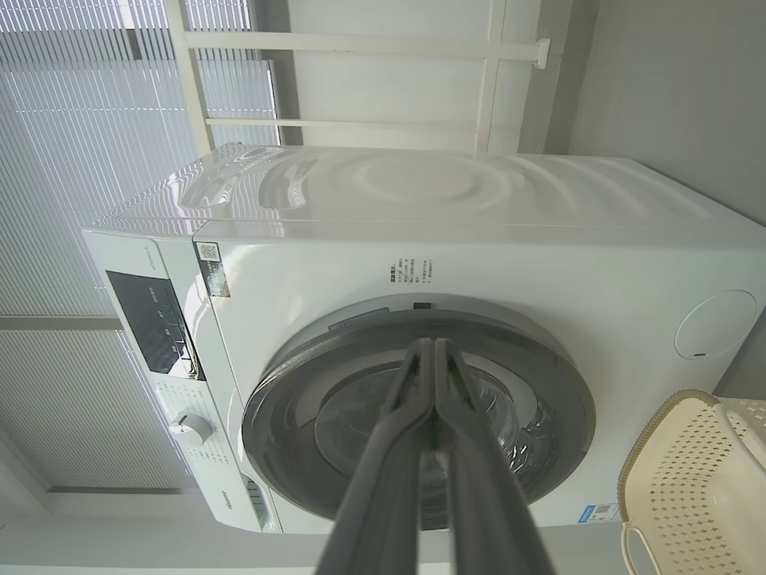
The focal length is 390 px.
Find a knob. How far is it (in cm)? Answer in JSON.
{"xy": [187, 428], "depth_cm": 52.7}
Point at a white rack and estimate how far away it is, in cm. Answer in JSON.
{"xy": [191, 41], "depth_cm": 89.3}
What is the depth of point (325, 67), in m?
1.00
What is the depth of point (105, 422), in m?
1.67
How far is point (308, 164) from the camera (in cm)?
61.4
